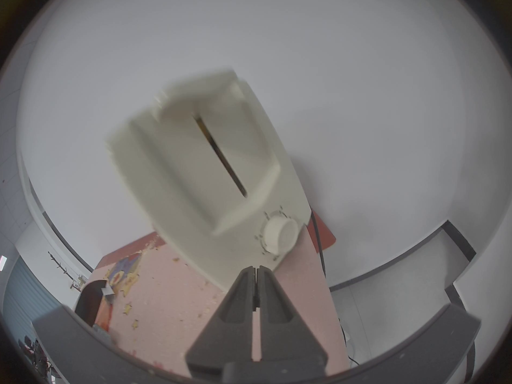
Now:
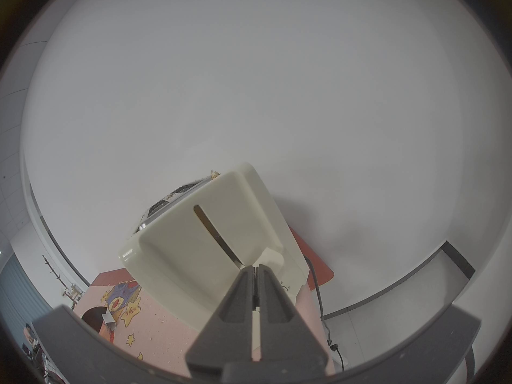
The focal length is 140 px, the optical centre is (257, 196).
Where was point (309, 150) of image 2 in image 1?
[307, 102]
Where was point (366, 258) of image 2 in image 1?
[369, 225]
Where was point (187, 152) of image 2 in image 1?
hidden
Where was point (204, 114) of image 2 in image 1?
[202, 71]
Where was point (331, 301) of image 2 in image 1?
[334, 272]
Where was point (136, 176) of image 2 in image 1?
hidden
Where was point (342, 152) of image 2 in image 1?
[340, 106]
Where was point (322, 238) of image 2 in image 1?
[324, 198]
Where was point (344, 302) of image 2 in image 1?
[346, 275]
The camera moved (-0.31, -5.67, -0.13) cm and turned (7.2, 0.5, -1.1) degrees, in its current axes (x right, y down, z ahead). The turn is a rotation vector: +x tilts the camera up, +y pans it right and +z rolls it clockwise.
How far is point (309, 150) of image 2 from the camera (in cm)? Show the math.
Same point in image 1: (307, 102)
Lens distortion: too large to triangulate
Depth by eye ~ 24.1 cm
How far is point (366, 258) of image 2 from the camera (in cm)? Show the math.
Same point in image 1: (369, 225)
Lens distortion: too large to triangulate
Depth by eye ~ 36.2 cm
